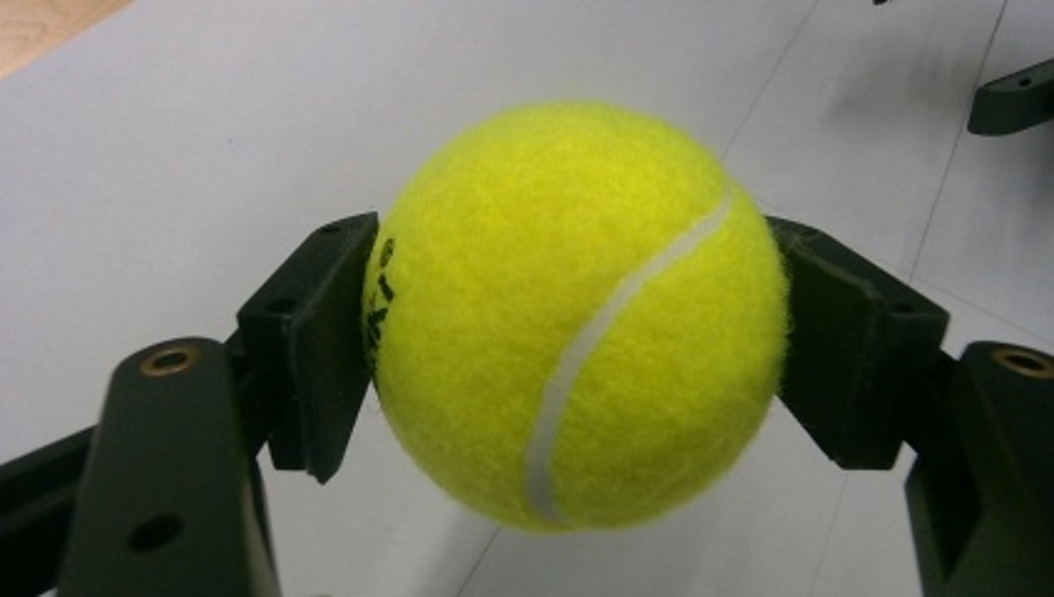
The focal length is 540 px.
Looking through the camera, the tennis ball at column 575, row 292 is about 5 cm away.
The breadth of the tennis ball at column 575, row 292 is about 5 cm.
